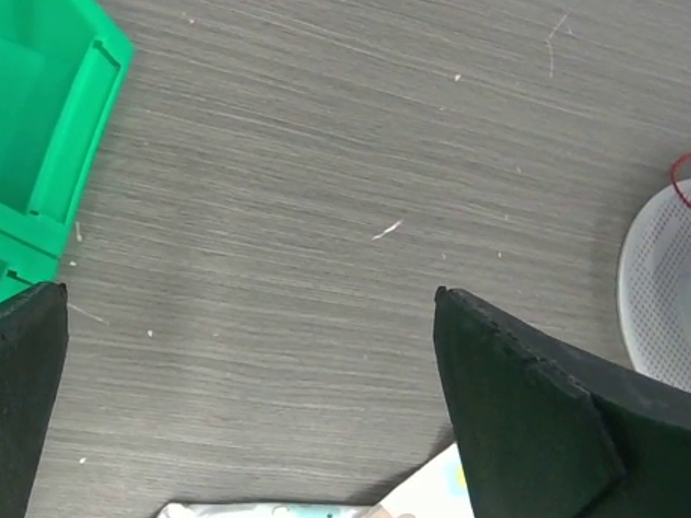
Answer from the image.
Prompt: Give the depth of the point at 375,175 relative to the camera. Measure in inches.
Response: about 16.4 inches

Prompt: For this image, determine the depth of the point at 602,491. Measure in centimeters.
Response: about 8.4 centimeters

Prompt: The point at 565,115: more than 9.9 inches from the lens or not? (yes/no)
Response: yes

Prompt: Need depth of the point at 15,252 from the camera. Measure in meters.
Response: about 0.274 meters

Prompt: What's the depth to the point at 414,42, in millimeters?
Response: about 443 millimeters

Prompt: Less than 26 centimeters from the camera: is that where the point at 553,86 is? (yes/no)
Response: no

